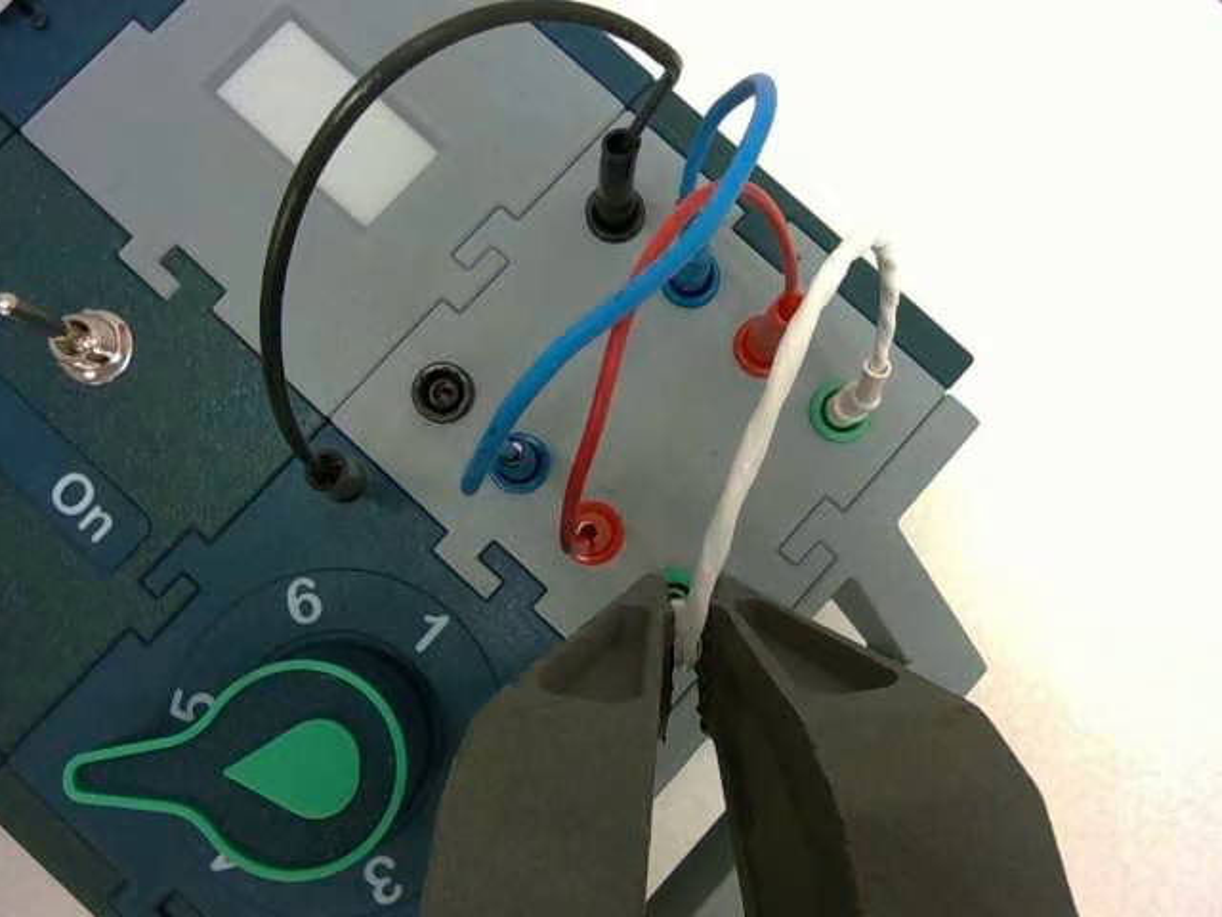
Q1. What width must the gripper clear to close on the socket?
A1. 14 millimetres.

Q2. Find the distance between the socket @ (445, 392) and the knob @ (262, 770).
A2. 84 millimetres.

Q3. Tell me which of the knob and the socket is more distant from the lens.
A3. The socket.

